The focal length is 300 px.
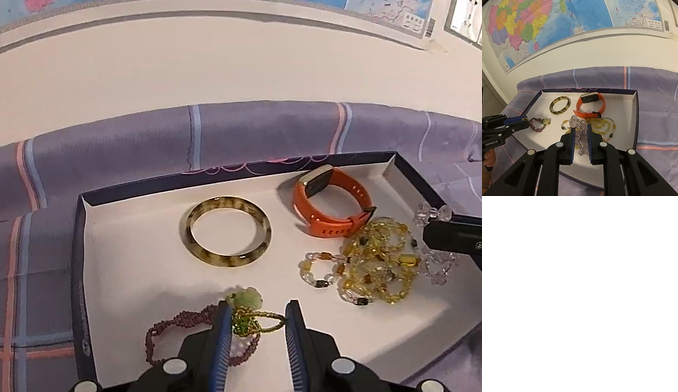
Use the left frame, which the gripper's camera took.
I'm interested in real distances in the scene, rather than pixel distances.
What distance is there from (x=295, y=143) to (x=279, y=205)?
0.107 meters

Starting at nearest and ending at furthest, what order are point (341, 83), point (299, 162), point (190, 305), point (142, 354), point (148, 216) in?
point (142, 354) < point (190, 305) < point (148, 216) < point (299, 162) < point (341, 83)

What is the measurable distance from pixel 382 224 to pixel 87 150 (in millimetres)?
270

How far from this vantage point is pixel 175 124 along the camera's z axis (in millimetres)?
267

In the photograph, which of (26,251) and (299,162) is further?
(299,162)

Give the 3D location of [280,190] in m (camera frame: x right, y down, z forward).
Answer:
(0.033, -0.005, 0.251)

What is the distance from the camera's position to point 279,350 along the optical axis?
153mm

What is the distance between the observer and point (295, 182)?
9.99 inches

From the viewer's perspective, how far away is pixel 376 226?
23.0 cm

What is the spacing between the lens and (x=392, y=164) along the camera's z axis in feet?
0.936

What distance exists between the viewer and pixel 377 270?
19.7 centimetres

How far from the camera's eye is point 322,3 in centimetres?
24.2

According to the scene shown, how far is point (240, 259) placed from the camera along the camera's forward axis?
19.1 centimetres

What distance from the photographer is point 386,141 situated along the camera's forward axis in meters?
0.361

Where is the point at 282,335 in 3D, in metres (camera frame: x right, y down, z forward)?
(0.024, 0.082, 0.160)

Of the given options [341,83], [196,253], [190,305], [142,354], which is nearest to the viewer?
[142,354]

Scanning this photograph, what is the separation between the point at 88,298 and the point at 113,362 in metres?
0.040

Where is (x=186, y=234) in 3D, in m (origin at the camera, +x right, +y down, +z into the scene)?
(-0.038, 0.026, 0.202)

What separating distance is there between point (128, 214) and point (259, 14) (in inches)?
8.26

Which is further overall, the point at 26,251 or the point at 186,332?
the point at 26,251

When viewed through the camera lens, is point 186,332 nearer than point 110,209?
Yes

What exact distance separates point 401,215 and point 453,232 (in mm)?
111

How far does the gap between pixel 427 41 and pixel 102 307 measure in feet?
1.489
